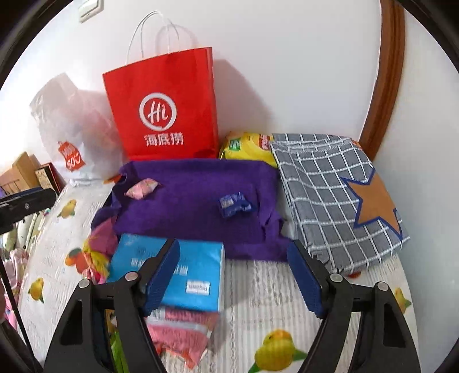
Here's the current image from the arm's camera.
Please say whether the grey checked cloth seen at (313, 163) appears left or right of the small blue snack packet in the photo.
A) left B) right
B) right
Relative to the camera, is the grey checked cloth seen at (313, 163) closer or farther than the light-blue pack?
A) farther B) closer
A) farther
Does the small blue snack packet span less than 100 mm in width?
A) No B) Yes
B) Yes
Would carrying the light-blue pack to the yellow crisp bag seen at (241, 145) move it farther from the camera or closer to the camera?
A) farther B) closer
A) farther
